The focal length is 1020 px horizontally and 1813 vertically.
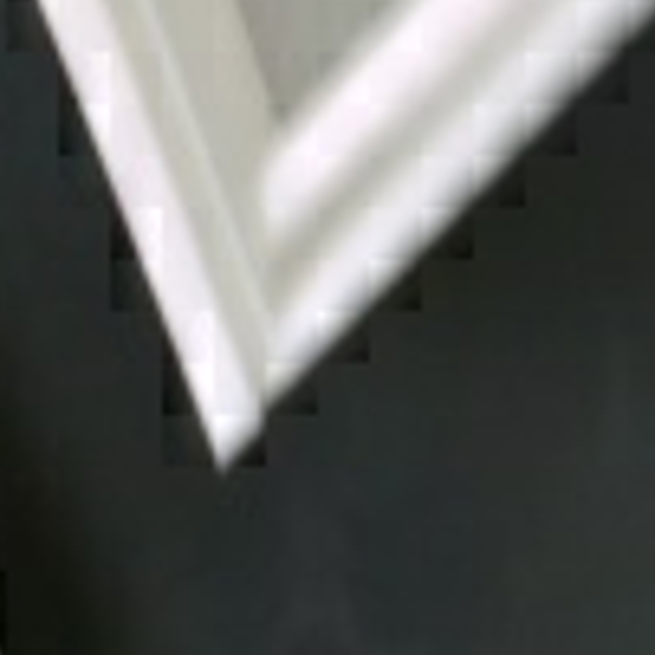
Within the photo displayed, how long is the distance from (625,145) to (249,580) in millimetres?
84

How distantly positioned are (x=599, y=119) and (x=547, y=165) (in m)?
0.010

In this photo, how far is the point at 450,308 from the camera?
18.7cm

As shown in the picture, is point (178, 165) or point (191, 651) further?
point (191, 651)

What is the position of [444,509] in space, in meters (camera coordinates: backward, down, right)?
(-0.193, 0.019, 0.022)

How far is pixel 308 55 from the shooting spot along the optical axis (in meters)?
0.180

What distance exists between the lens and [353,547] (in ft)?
0.640

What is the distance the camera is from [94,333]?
18.9 cm

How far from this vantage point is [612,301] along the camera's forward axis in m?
0.186

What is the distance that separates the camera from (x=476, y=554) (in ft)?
0.639

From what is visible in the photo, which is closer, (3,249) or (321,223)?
(321,223)

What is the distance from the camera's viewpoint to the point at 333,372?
18.9cm

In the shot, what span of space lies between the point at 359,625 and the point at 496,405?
0.036m

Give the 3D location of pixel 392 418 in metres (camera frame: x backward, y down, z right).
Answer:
(-0.191, 0.010, 0.012)

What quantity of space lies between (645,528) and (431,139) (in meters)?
0.090

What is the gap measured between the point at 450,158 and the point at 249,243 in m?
0.026

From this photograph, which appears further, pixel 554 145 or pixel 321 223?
pixel 554 145

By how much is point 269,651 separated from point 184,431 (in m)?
0.030

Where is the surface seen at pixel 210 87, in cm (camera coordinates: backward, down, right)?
(-14.0, -1.8, -1.6)

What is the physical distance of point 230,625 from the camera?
0.651 ft

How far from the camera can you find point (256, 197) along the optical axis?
0.434 feet
